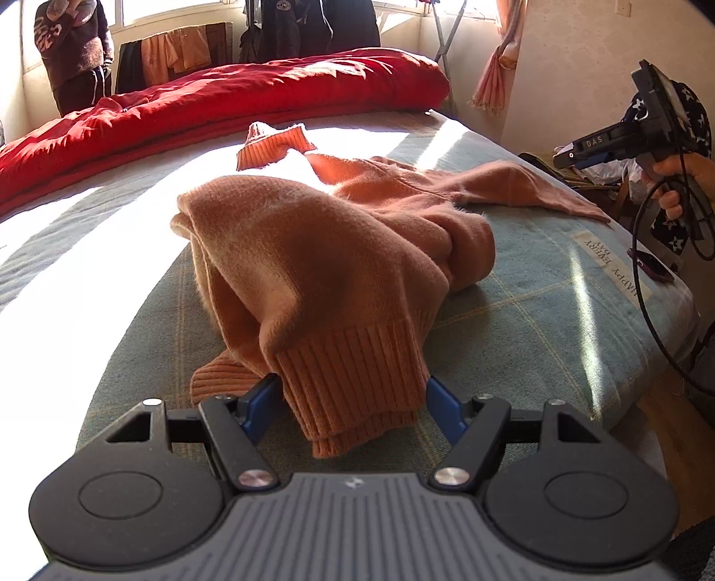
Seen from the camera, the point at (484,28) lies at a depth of 1.481 meters.
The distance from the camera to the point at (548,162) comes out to 1.017 meters.
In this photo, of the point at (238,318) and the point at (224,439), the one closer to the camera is the point at (224,439).
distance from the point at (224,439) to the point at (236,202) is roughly 0.134 meters
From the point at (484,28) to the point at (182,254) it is 2.293 meters.
